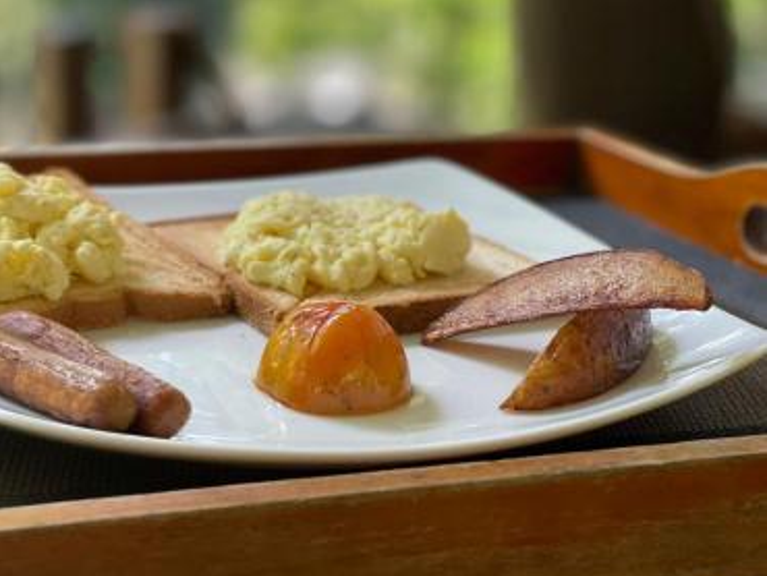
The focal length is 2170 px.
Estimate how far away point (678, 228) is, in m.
0.79
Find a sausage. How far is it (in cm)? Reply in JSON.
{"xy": [38, 376], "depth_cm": 56.5}
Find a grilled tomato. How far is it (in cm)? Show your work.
Location: (334, 361)
Opposite edges: (264, 353), (407, 367)
Size in pixels = √((407 - 264)² + (367 - 353)²) = 144 px
Real size ≈ 3.9 cm
Distance from the camera = focal length × real size / size in pixels = 2170 × 3.9 / 144 = 58.8 cm
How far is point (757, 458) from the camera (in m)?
0.55
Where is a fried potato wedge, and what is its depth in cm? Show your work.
Location: (577, 291)
Opposite edges: (423, 332), (701, 274)
Size in pixels = √((701 - 423)² + (332 - 274)²) = 284 px
Real size ≈ 8.0 cm
Distance from the camera = focal length × real size / size in pixels = 2170 × 8.0 / 284 = 61.1 cm
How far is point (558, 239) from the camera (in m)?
0.74
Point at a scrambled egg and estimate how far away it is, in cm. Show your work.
Location: (341, 243)
Opposite edges: (224, 241), (469, 243)
Size in pixels = √((469 - 224)² + (243 - 241)²) = 245 px
Real size ≈ 7.7 cm
Distance from the camera = focal length × real size / size in pixels = 2170 × 7.7 / 245 = 68.2 cm
